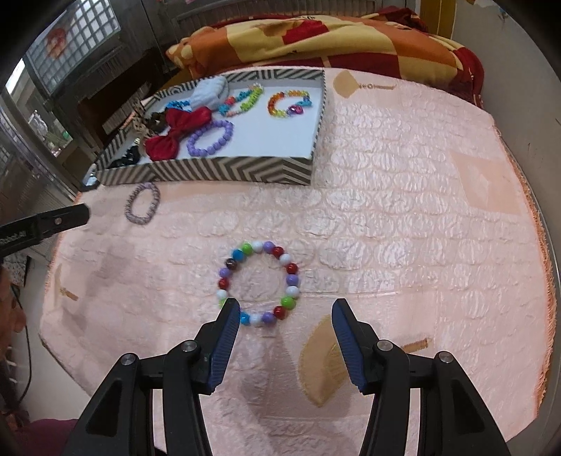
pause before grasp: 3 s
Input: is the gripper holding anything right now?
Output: No, the black gripper fingers at the bottom are open and empty.
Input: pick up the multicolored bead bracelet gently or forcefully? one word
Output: Gently
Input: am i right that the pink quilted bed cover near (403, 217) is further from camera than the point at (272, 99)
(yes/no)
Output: No.
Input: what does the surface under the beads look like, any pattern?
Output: It's a pale pink quilted fabric with wavy stitching and some leaf-like patches.
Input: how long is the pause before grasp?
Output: 3 seconds
